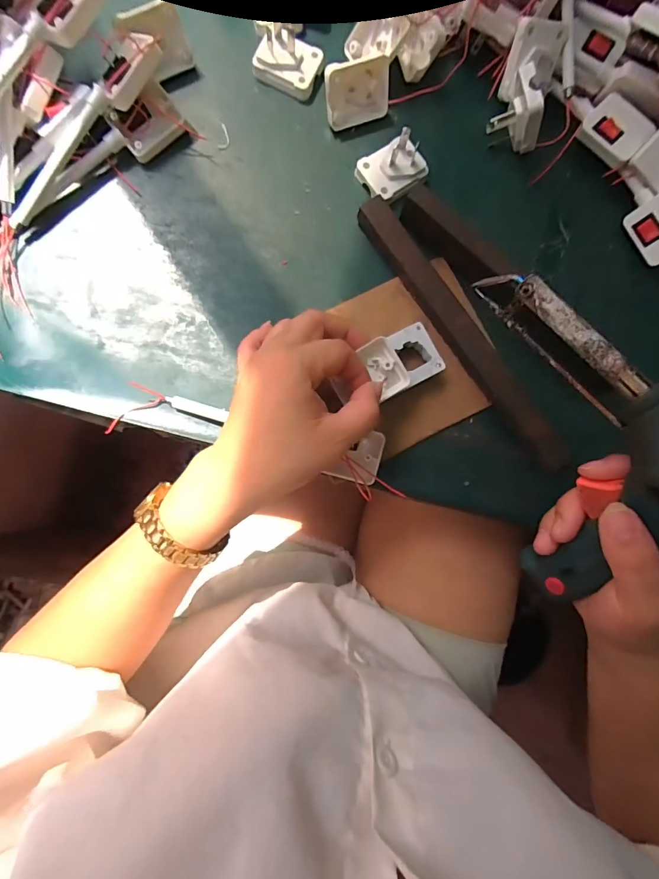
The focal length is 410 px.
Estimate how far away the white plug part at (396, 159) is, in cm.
30.3
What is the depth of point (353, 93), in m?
0.295
